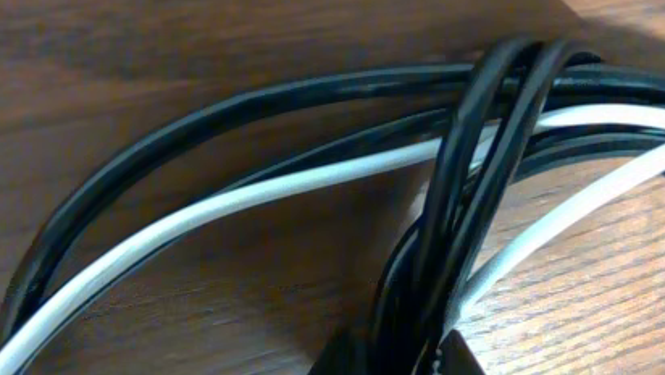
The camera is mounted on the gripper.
Between point (x=606, y=293) and point (x=604, y=120), the one that lies farther from the camera is point (x=606, y=293).
The scene depth at point (x=517, y=228) is 10 cm.
The scene depth at point (x=125, y=34) is 8 cm.
Seen from the camera, point (x=489, y=176) lies at a depth of 7 cm.
Point (x=5, y=126) is at a depth of 8 cm.
The camera is separated from point (x=394, y=214) by 9 cm.
